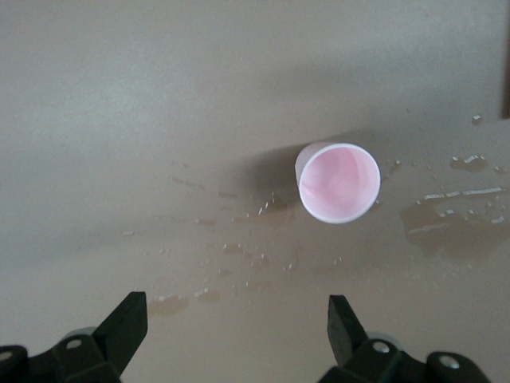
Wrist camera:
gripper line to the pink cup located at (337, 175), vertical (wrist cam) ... Up 7 cm.
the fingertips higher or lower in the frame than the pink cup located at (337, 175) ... Lower.
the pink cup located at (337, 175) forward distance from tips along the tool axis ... 21 cm.
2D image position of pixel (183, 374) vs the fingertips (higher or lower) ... Lower.
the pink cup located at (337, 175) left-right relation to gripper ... Right.
